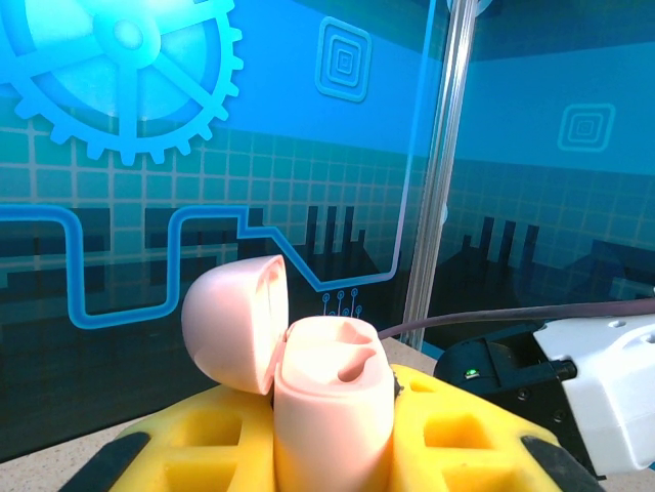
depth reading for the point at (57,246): 0.447 m
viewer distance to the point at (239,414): 0.067 m
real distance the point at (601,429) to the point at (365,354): 0.156 m
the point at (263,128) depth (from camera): 0.585 m
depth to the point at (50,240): 0.442 m
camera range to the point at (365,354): 0.073 m
